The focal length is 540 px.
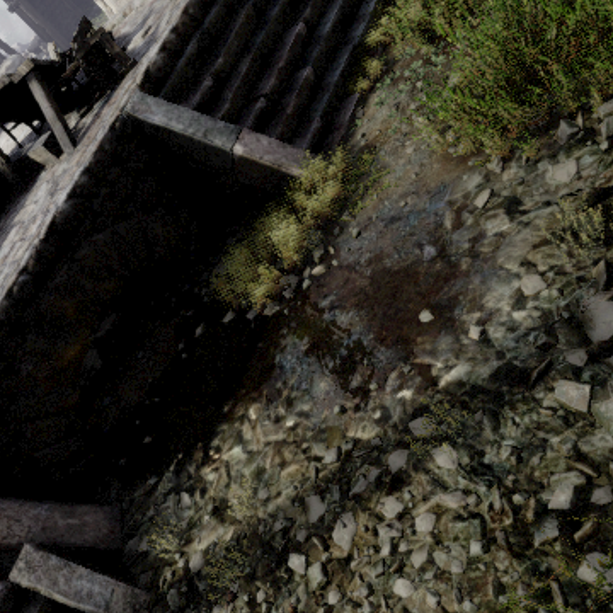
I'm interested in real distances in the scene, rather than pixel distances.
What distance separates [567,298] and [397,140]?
2671 millimetres

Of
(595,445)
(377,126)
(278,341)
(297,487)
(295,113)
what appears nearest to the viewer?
(595,445)

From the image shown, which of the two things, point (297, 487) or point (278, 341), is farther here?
point (278, 341)

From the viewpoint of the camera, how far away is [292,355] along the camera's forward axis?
4.55 m

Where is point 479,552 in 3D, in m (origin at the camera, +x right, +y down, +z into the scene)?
(0.88, 1.26, 2.64)

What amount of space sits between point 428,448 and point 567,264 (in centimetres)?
139

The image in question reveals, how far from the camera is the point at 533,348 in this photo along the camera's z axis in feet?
10.3

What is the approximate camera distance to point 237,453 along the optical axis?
4.31 metres

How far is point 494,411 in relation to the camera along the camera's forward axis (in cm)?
308

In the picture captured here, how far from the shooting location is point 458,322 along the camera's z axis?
3609mm

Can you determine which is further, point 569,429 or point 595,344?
point 595,344

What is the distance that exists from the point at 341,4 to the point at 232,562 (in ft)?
20.3

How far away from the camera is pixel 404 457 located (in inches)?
129

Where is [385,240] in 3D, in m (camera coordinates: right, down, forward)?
(0.66, -0.52, 4.59)

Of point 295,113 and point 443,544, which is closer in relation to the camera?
point 443,544

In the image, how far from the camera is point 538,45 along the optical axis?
4258 millimetres

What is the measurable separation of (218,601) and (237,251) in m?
3.25

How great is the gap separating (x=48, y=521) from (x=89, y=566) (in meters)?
0.68

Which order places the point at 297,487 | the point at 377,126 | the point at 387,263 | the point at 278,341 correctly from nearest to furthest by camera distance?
the point at 297,487
the point at 387,263
the point at 278,341
the point at 377,126

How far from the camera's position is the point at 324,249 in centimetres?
503

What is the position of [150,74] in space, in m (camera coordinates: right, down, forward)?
(-1.65, -2.43, 6.14)

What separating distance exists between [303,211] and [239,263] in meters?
0.88

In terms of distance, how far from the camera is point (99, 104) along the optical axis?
7.45m
